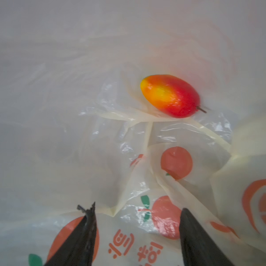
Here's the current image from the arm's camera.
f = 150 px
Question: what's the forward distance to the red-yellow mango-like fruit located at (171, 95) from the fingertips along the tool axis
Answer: 15.0cm.

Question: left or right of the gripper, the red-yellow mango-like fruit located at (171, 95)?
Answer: Right.

